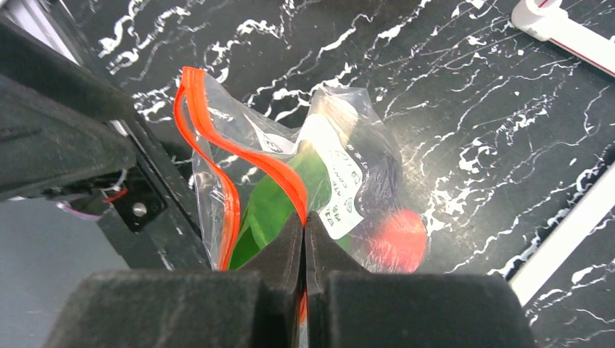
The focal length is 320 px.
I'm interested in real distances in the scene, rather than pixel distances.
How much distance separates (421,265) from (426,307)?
40.2cm

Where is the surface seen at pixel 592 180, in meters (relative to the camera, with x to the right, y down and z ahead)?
(0.332, 0.004, 0.363)

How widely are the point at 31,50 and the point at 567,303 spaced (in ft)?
1.785

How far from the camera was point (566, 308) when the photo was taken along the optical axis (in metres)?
0.371

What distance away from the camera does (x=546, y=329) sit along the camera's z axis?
37.4 centimetres

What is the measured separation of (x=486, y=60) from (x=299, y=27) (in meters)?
0.241

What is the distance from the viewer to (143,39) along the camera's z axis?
461 mm

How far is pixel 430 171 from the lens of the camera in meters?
0.394

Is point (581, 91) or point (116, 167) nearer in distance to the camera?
point (116, 167)

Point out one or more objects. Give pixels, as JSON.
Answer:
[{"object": "tomato", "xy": [395, 239]}]

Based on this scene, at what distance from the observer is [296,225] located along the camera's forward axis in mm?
123

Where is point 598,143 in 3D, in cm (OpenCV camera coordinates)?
(33.7, -3.9, 36.1)

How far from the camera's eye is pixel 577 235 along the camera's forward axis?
34.5 cm

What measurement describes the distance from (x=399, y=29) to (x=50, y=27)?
53.5 centimetres

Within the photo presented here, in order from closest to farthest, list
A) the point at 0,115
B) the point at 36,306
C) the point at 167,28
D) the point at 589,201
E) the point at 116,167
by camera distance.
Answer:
1. the point at 0,115
2. the point at 116,167
3. the point at 589,201
4. the point at 167,28
5. the point at 36,306

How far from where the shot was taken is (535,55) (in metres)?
0.371

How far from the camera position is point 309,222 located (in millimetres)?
128

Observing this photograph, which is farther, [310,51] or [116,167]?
[310,51]
